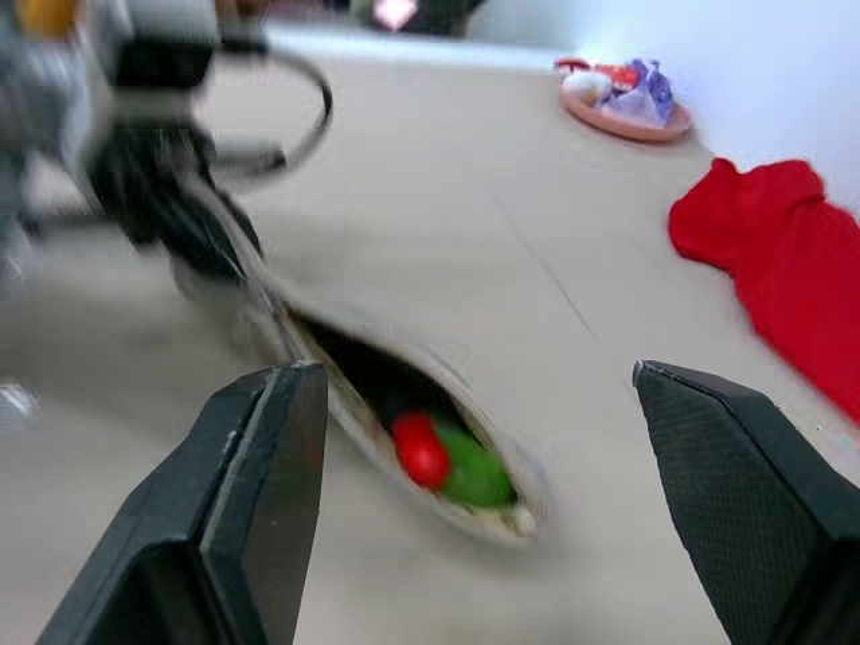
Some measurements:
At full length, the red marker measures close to 3.9 cm.
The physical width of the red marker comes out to 2.0 cm.
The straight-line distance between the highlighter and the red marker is 2.6 cm.
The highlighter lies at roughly 23.6 cm from the camera.
